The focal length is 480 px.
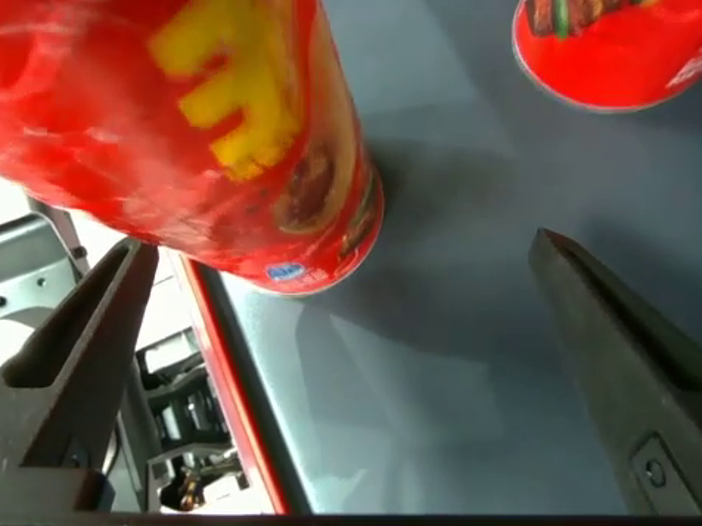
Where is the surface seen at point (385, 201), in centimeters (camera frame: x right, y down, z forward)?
(1.2, -2.3, 18.3)

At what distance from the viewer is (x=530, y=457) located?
0.16 m

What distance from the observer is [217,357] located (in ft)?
0.57

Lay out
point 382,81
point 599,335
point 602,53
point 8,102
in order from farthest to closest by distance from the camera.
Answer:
point 382,81 > point 602,53 > point 599,335 > point 8,102

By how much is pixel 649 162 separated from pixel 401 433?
127 mm

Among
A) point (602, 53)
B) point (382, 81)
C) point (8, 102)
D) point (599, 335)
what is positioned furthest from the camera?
point (382, 81)

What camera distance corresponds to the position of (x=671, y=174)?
17.4 centimetres

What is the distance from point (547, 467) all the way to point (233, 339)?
0.12m

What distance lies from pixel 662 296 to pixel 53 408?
177mm

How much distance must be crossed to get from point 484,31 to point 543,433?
0.15m

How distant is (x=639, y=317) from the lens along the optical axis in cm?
9.5

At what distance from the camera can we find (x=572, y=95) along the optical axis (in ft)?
0.57

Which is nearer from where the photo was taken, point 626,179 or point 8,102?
point 8,102

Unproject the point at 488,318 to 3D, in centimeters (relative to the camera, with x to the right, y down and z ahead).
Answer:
(4.7, 1.9, 17.1)

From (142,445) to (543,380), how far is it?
0.31 metres

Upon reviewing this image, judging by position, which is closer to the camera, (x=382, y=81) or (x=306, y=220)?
(x=306, y=220)

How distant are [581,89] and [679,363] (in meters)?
0.11

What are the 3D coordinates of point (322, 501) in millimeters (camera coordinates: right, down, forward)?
(-10, 82, 164)

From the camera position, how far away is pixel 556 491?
0.522ft

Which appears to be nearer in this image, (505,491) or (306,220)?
(306,220)

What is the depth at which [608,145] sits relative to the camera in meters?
0.18

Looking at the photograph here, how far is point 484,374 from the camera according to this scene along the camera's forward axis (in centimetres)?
16.7

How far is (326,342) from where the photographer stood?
0.572ft
